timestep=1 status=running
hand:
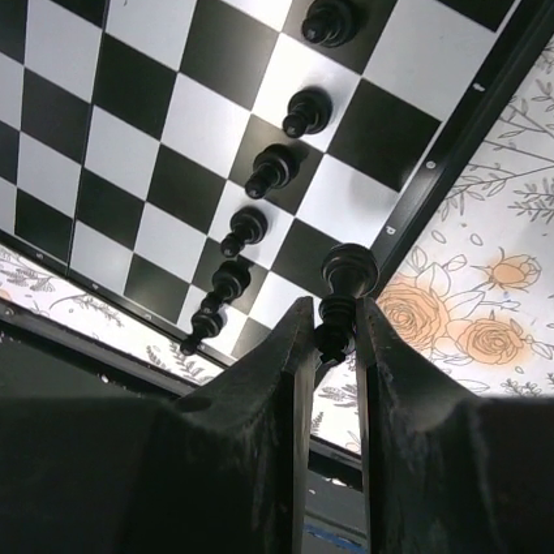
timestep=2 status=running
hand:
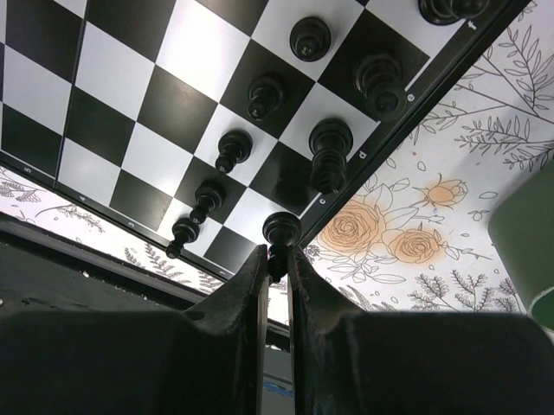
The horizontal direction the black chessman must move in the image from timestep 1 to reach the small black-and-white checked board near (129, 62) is left.
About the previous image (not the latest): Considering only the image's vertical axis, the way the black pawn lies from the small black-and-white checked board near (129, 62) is down.
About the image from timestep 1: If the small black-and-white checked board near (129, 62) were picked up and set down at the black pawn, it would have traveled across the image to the right.
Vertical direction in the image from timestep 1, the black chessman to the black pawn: down.
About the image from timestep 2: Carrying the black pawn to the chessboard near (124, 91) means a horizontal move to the left in the frame.
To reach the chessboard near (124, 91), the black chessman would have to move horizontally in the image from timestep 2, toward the left.
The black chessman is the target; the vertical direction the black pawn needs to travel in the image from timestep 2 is down.
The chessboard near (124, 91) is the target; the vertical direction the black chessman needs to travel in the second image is up.
